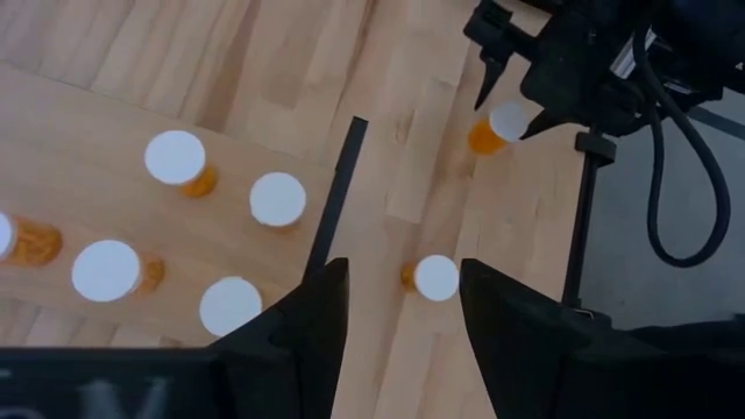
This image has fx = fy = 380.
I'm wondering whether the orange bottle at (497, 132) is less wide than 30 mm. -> No
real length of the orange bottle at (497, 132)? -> 73 mm
